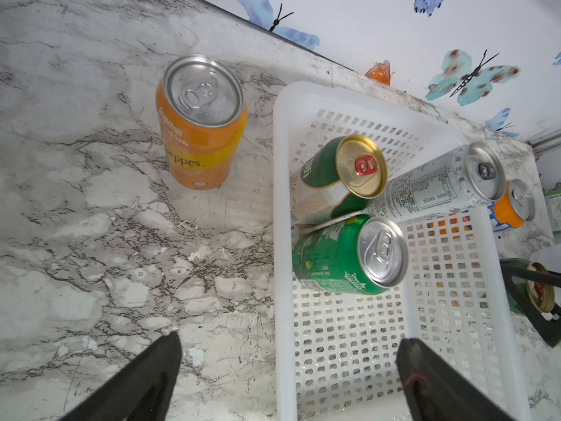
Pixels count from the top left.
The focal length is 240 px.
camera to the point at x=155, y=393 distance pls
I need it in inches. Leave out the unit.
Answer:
3.3
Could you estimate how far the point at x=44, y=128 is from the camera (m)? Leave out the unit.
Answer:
0.229
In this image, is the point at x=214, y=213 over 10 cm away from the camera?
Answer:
Yes.
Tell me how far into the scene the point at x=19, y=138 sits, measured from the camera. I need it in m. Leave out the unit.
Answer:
0.221
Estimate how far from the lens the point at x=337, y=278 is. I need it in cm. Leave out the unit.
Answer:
20.0
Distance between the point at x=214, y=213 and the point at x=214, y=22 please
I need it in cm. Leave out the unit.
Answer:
24.7
